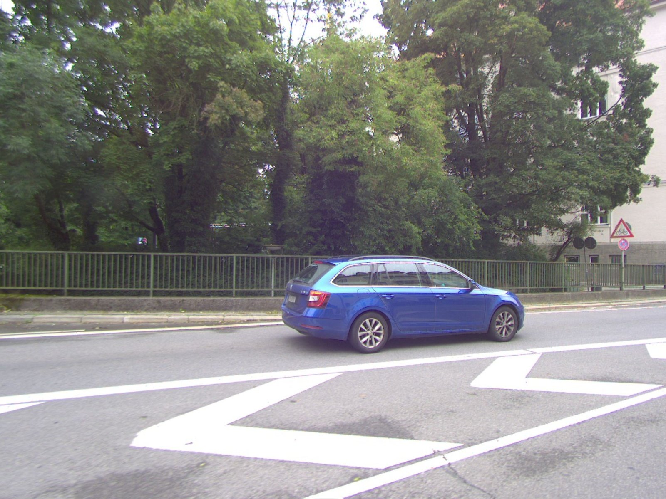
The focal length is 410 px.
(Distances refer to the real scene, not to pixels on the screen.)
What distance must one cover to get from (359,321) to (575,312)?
782 centimetres

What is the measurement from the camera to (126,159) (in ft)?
40.0

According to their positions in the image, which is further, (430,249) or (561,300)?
(430,249)

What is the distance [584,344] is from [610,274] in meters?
10.8

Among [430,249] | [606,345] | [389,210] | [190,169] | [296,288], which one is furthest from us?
[430,249]

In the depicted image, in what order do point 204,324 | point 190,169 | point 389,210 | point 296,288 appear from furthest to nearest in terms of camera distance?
1. point 389,210
2. point 190,169
3. point 204,324
4. point 296,288

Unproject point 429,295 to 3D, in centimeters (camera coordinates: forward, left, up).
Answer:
(666, -157, -72)

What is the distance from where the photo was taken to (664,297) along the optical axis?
15.9 meters

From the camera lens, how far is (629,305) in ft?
43.0

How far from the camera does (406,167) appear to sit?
12134mm

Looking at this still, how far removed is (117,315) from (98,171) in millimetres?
8295

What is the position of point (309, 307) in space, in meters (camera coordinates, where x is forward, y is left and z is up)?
(5.93, 0.35, -0.81)

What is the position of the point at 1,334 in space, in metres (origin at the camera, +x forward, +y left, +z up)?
(7.06, 5.76, -1.43)

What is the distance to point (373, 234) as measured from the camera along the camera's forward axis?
16.7 metres

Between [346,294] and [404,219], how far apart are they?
36.1 feet

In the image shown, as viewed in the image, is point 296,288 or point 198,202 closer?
point 296,288

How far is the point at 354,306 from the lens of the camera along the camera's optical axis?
6.10m

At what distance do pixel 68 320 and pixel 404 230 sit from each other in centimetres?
1303

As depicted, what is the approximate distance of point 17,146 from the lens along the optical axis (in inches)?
335

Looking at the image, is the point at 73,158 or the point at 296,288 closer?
the point at 296,288

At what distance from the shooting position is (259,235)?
18.9m

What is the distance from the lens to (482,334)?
7.10 metres

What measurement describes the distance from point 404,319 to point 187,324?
4.48 metres
